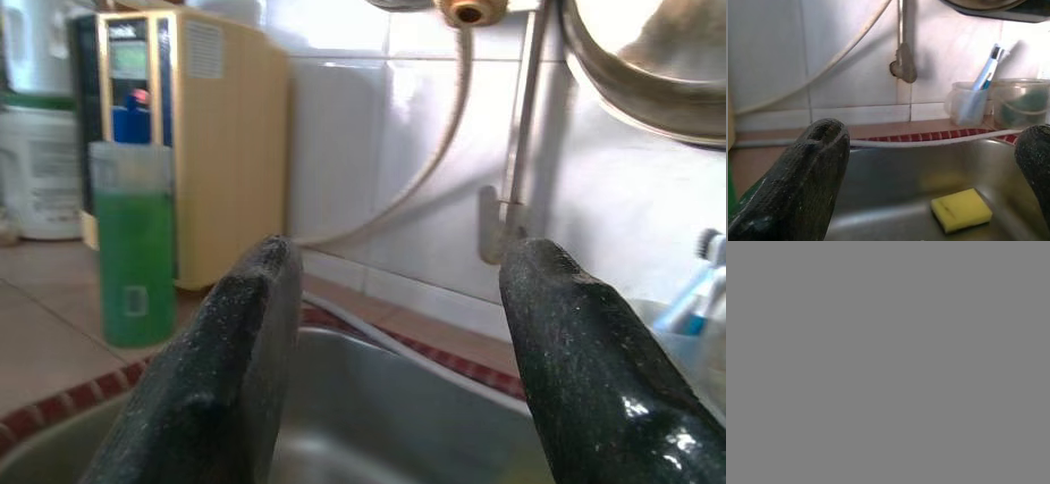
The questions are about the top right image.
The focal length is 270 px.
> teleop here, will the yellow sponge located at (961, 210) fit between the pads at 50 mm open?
no
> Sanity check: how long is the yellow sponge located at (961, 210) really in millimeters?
100
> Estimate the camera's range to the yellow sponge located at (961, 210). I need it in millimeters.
503
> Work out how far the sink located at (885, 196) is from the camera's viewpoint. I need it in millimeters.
494
